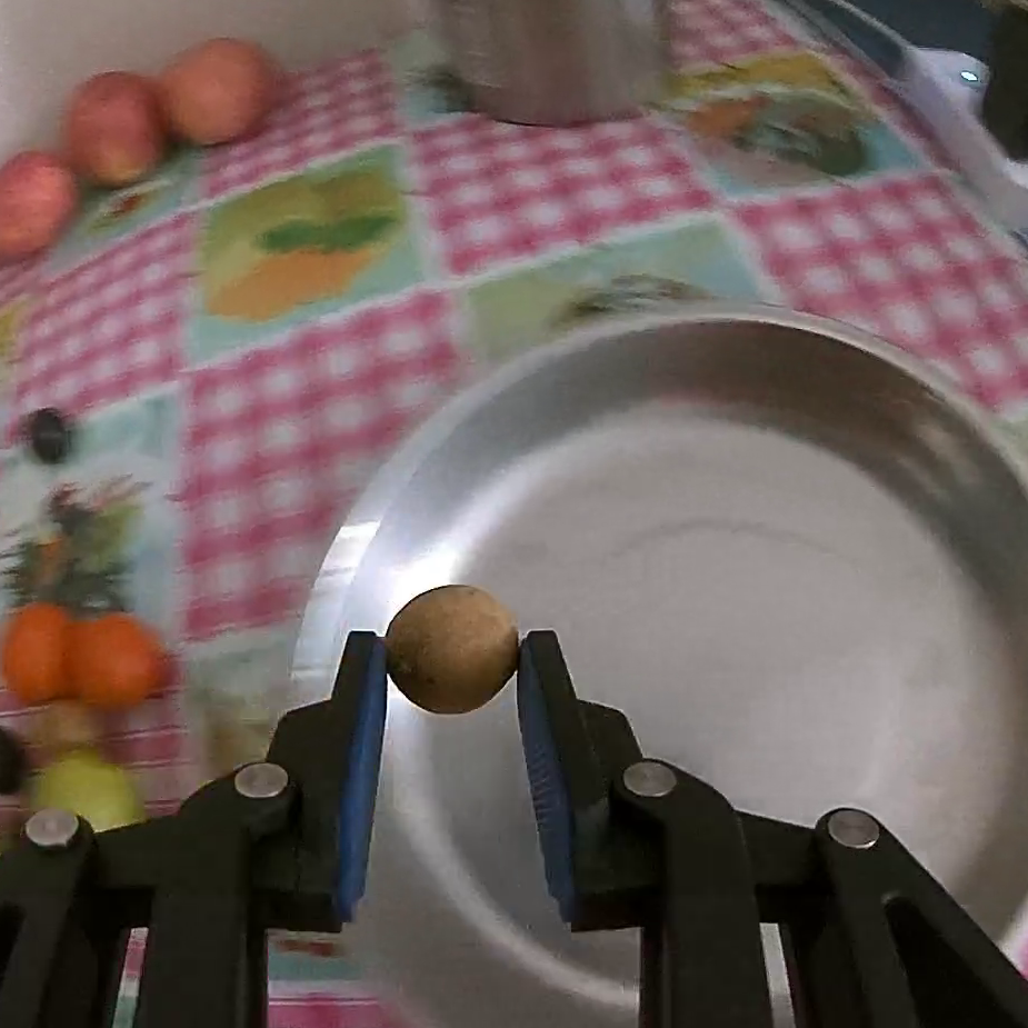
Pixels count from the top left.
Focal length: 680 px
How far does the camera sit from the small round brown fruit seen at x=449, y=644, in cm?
11.9 centimeters
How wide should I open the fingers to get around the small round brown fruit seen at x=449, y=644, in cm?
2.4 centimeters
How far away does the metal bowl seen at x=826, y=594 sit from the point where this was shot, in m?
0.182 meters
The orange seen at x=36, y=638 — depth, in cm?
21.1 centimeters
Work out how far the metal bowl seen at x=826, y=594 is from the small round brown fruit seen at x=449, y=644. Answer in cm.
13.1 centimeters
